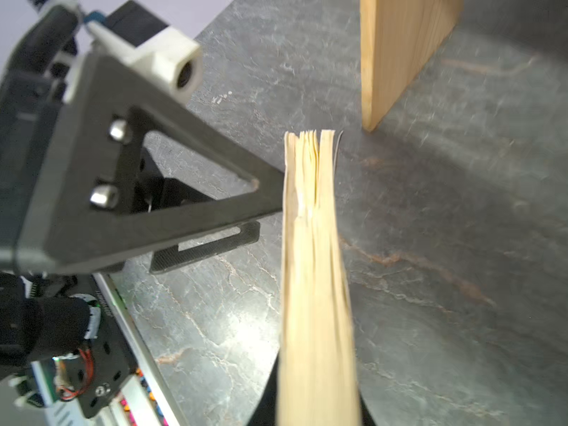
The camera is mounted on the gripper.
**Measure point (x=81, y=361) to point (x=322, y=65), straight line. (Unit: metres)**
About 0.488 metres.

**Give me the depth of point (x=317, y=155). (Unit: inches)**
About 4.2 inches.

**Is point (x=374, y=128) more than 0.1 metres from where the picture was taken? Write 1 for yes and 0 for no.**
1

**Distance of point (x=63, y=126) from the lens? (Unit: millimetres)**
About 69 millimetres.

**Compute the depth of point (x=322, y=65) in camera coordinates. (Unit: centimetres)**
About 35.5 centimetres.

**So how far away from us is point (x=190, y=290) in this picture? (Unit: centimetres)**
About 31.6 centimetres.

